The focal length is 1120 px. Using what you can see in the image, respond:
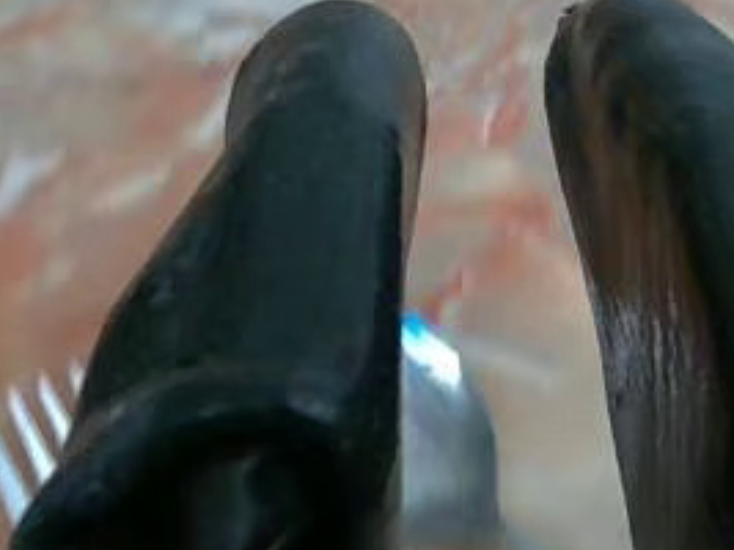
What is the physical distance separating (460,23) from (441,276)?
122mm

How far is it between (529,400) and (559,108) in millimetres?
139

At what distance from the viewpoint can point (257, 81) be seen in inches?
3.41

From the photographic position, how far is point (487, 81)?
0.336 m

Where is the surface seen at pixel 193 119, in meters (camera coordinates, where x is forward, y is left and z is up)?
(0.316, 0.048, 0.044)

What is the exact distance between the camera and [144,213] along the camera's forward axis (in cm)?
28.6

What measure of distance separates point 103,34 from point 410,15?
0.320 ft

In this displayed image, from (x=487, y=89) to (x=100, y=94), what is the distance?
113 millimetres

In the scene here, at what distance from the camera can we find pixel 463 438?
22.1 cm

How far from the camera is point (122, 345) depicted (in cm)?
7.4

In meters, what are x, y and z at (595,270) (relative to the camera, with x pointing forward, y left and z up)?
(0.105, -0.022, 0.000)

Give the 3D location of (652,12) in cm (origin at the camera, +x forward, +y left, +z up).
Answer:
(9.1, -2.4, 2.2)

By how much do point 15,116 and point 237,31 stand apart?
0.075m

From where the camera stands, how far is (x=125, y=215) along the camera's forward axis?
0.933 ft

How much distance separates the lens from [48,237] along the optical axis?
0.277 m

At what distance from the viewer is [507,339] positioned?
257mm

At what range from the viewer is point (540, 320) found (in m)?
0.262
